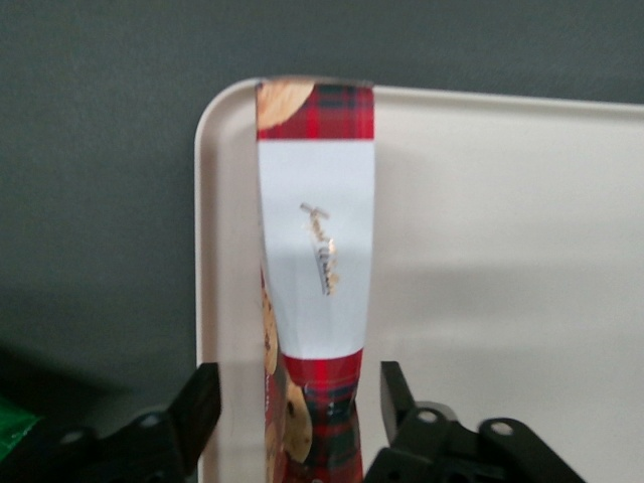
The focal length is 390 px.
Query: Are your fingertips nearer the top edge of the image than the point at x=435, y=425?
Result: yes
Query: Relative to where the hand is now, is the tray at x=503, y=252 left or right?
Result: right
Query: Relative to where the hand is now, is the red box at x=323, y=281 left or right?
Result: right
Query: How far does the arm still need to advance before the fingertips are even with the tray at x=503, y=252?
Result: 0.070 metres
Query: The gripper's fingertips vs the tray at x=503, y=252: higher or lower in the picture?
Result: lower
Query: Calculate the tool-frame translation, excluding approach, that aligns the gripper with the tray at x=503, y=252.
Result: 0.117 metres right, 0.038 metres up
